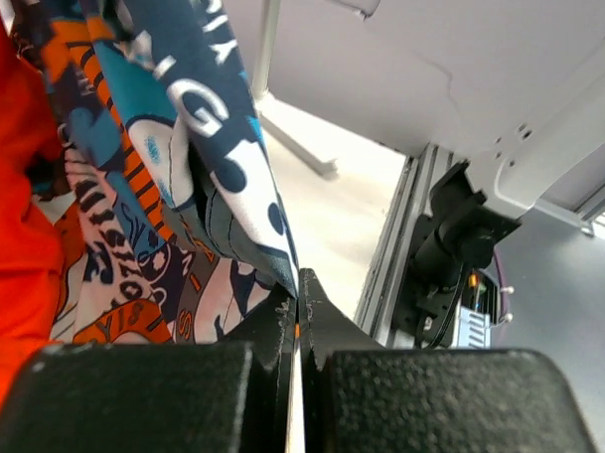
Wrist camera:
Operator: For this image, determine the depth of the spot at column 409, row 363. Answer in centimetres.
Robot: 3.3
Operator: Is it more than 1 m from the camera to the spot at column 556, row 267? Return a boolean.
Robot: false
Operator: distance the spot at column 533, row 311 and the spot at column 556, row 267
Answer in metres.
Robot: 0.115
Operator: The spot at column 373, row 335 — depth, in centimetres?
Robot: 41.7
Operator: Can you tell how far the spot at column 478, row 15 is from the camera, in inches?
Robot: 22.2
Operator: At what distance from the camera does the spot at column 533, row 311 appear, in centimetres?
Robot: 50.8
